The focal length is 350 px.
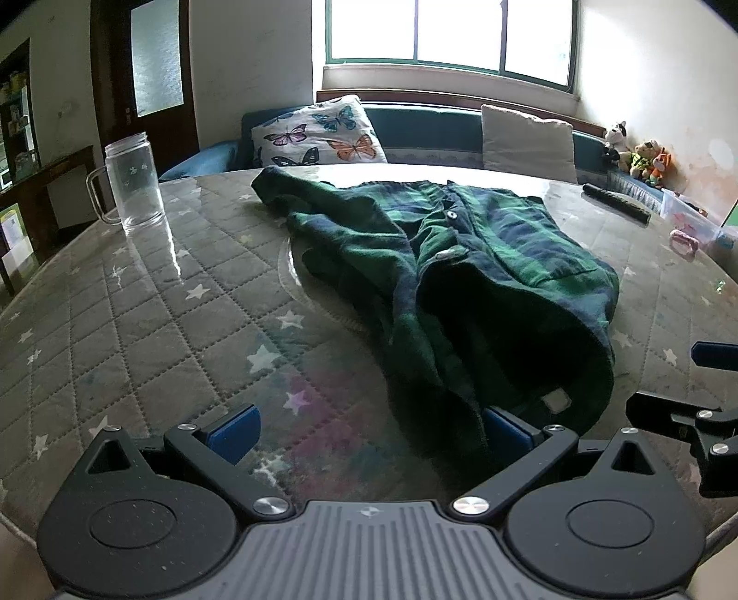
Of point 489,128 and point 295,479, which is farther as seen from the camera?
point 489,128

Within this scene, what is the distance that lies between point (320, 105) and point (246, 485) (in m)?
1.970

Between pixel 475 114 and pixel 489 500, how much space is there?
2106 millimetres

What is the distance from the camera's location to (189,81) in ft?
5.099

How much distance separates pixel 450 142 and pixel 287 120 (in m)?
0.929

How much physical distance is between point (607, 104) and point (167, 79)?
3332mm

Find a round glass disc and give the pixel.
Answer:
(295, 282)

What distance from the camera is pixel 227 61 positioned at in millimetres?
1513

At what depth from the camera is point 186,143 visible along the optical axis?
6.313 ft

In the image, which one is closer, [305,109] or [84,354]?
[84,354]

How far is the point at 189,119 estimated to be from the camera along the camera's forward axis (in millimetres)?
1732

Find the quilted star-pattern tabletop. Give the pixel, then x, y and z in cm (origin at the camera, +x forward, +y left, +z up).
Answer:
(162, 333), at (24.3, 17.0, -0.7)

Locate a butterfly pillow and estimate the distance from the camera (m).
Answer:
(318, 134), 1.525 m

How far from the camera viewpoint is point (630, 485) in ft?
0.180

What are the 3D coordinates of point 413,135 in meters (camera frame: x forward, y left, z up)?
(1.745, -0.236, 1.079)

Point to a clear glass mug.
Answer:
(134, 185)

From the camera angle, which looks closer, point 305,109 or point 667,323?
point 667,323

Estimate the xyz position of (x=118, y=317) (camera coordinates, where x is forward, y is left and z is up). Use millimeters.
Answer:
(257, 236, 6)

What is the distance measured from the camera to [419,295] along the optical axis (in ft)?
0.636

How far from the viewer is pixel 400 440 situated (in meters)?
0.178

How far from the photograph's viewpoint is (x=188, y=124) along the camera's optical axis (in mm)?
1758
